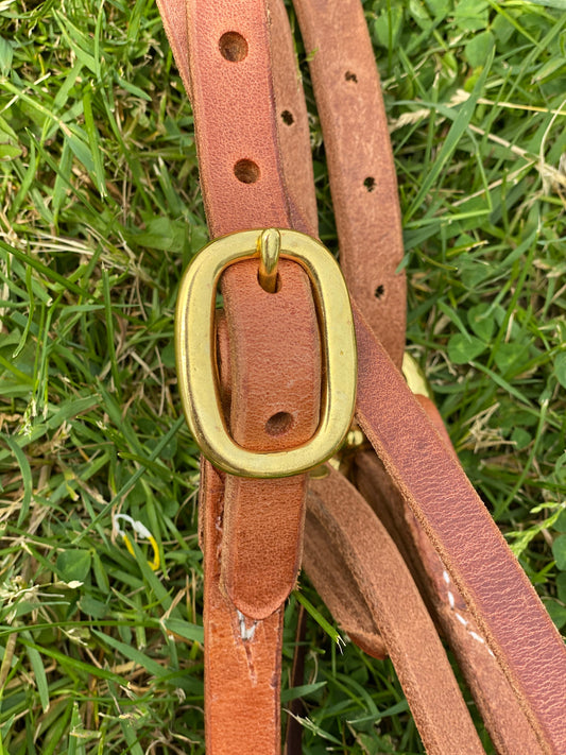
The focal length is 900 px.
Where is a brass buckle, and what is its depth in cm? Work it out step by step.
Position in the image: (205, 353)
Edge pixels: (256, 232), (269, 476)
Size in pixels = √((269 − 256)² + (476 − 232)²) = 244 px
Actual size ≈ 4.5 cm
Distance = focal length × actual size / size in pixels = 900 × 4.5 / 244 = 16.6 cm
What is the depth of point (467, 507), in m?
0.178
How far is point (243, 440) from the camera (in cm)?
16.7
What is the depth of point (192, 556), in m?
0.225
